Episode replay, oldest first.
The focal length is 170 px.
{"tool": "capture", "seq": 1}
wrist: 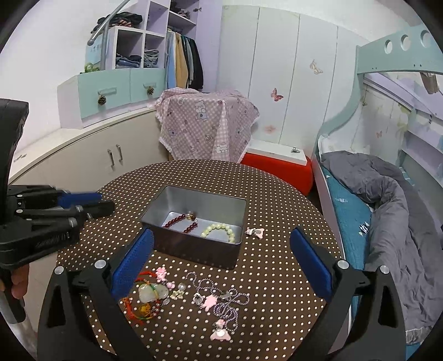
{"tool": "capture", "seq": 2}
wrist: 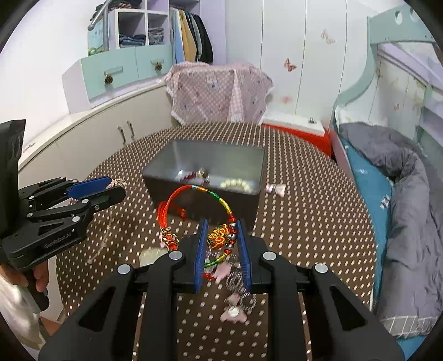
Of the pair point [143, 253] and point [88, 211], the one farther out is point [143, 253].
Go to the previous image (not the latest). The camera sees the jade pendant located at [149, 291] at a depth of 18 cm.
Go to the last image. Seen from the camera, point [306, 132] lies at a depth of 125 cm.
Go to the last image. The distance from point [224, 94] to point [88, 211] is 99 cm.
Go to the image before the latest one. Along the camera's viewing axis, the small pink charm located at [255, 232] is 29 cm out.
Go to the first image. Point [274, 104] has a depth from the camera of 147 cm.
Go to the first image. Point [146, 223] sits 21 cm from the camera.
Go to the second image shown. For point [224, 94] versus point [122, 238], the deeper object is point [224, 94].
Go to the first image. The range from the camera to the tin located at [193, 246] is 21 cm.
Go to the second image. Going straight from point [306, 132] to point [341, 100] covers 54 cm.
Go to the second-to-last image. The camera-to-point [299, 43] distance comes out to 107 cm.
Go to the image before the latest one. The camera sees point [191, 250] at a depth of 22 cm.
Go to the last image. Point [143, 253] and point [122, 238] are 5 cm apart.
